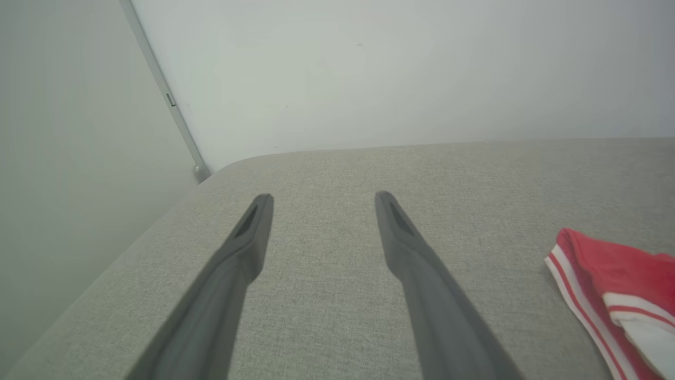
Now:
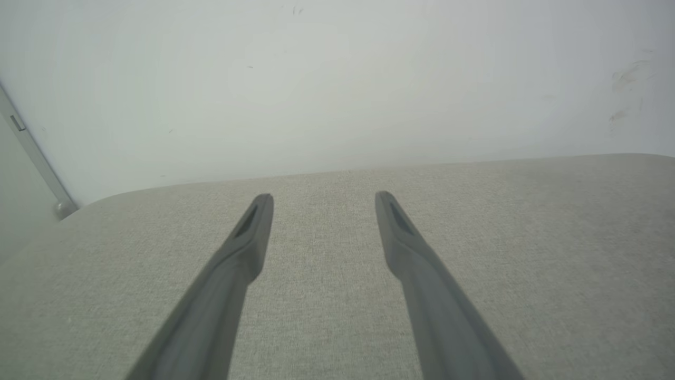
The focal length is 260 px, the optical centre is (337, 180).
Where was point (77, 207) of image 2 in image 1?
[208, 171]
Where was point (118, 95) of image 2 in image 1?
[247, 76]
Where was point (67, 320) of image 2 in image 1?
hidden
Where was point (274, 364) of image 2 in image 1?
hidden
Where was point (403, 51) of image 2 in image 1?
[521, 19]
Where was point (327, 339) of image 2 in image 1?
[464, 269]
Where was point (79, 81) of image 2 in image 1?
[217, 64]
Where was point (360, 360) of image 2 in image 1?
[499, 288]
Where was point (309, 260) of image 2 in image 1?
[435, 211]
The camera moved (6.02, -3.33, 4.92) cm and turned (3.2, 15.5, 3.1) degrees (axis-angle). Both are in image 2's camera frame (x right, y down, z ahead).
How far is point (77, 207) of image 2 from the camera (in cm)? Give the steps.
In image 1: (208, 171)
Lens distortion: too large to triangulate
Estimated depth ~ 71.6 cm
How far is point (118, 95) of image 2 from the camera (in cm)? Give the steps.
In image 1: (247, 76)
Lens distortion: too large to triangulate
Estimated depth ~ 56.8 cm
